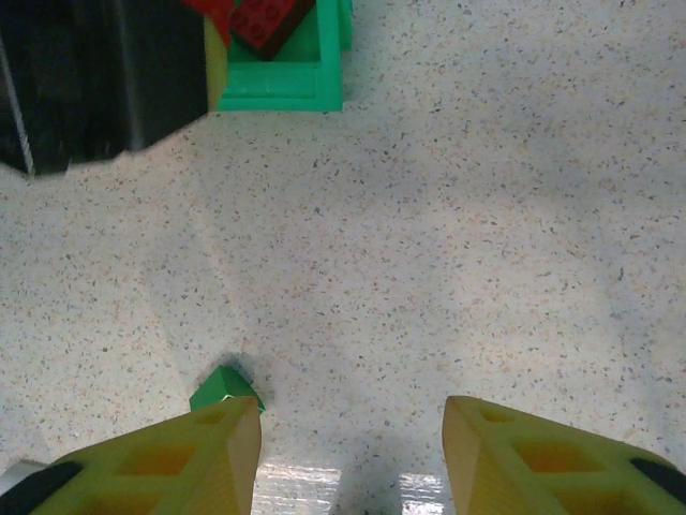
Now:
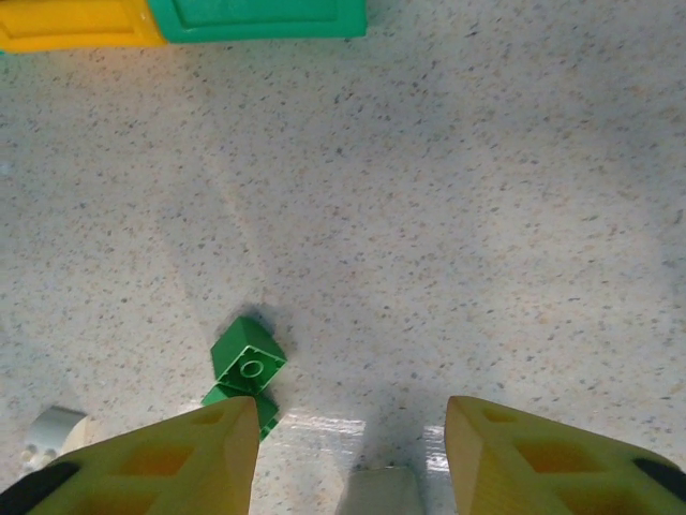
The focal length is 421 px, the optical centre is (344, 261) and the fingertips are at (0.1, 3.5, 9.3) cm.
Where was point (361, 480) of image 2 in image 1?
out of view
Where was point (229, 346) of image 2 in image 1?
[209, 395]
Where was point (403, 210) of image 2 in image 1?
[376, 265]
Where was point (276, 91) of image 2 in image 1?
[259, 155]
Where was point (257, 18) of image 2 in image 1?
[245, 93]
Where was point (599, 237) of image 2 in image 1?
[553, 292]
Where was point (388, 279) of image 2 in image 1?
[362, 330]
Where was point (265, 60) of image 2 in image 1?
[250, 127]
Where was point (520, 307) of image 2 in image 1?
[485, 356]
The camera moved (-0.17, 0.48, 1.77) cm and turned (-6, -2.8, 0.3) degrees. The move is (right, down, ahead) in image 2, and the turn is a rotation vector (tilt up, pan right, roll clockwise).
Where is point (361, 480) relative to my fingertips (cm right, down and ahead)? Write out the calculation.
In image 1: out of view, so can't triangulate
Depth: about 25.3 cm
Right of the camera = (x - centre x) * depth / focal length = (361 - 344) * 25.3 / 421 = 1.0 cm
Down from the camera = (y - centre y) * depth / focal length = (480 - 261) * 25.3 / 421 = 13.2 cm
From the fingertips = (right, down, depth) - fingertips = (1.0, 13.2, 25.3) - (0.1, 3.5, 9.3) = (0.9, 9.7, 16.0) cm
Between the fingers? no
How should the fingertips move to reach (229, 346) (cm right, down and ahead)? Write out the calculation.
In image 1: (209, 395)
Lens distortion: small
With the camera's turn undone = (209, 395) rotated by (6, 2.8, -0.3) degrees = (235, 347)
Parallax in x = 235 - 229 = 6 px, too small to triangulate
Depth: about 25.4 cm
Right of the camera = (x - centre x) * depth / focal length = (229 - 344) * 25.4 / 421 = -6.9 cm
Down from the camera = (y - centre y) * depth / focal length = (346 - 261) * 25.4 / 421 = 5.1 cm
From the fingertips = (right, down, depth) - fingertips = (-6.9, 5.1, 25.4) - (0.1, 3.5, 9.3) = (-7.0, 1.6, 16.1) cm
Between the fingers? no
